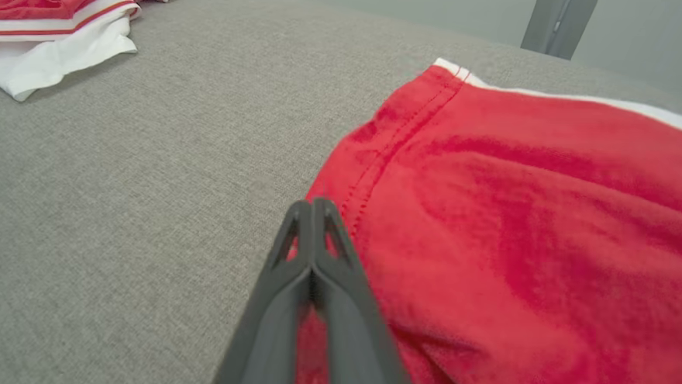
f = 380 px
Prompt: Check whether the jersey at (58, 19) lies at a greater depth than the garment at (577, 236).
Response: Yes.

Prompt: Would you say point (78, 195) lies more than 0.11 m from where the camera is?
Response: Yes.

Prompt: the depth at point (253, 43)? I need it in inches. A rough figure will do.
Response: Roughly 12 in.

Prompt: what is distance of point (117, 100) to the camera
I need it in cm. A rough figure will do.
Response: Roughly 24 cm.

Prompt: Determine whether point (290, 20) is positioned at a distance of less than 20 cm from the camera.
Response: No.

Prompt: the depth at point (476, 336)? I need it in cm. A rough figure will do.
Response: Roughly 9 cm.

